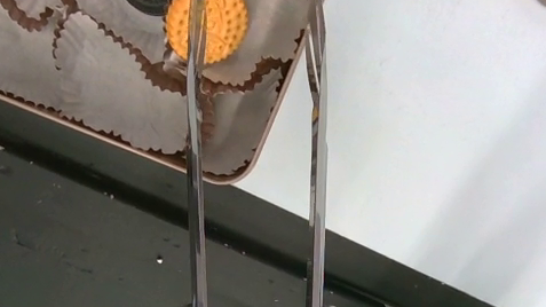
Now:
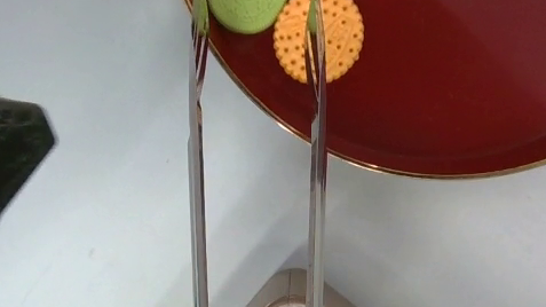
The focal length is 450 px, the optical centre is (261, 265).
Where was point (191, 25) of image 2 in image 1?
out of view
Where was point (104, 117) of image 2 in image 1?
out of view
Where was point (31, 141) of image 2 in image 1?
moved
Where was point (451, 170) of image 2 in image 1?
out of view
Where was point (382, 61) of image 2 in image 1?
out of view
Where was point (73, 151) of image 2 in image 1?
out of view
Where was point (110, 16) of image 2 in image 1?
out of view
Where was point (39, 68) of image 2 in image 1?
out of view
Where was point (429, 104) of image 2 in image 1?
out of view
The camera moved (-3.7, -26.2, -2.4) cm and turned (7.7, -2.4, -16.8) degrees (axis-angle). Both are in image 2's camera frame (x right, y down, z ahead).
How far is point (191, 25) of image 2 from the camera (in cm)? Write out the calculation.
Match in image 1: out of view, so can't triangulate
Estimated depth ≈ 24.6 cm
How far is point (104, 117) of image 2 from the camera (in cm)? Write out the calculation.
Match in image 1: out of view, so can't triangulate
Estimated depth ≈ 26.8 cm
